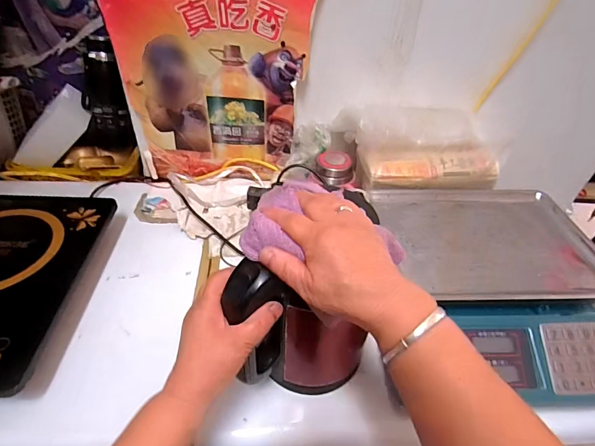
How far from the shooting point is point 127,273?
2.008 ft

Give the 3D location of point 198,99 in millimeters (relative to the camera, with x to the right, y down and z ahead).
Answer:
(-195, -243, 711)

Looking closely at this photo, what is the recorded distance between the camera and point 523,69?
3.074ft

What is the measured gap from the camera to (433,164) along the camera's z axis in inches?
26.80

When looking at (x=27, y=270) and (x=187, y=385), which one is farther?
(x=27, y=270)

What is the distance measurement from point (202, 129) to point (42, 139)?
14.95 inches

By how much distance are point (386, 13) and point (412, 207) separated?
349mm

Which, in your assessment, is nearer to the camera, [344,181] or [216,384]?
[216,384]

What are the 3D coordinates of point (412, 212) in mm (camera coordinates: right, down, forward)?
(194, -17, 612)

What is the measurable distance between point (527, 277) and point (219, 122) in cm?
61.7

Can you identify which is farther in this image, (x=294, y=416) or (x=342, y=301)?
(x=294, y=416)

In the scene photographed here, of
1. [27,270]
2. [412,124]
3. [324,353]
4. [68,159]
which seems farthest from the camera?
[68,159]

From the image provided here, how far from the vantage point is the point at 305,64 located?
662mm

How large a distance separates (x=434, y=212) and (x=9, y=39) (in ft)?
3.094

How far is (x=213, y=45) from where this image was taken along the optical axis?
0.642 m

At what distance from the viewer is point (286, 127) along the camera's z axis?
0.770m

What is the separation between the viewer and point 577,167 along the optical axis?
3.018 feet

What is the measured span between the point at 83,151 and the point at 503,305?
0.880 meters

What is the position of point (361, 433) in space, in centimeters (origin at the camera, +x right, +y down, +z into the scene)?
(7.9, 25.8, 44.4)

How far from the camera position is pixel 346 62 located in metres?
0.699

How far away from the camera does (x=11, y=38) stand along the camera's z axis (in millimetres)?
776

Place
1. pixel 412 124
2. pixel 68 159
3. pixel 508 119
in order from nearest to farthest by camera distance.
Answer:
pixel 412 124 < pixel 68 159 < pixel 508 119

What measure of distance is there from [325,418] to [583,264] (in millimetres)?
430
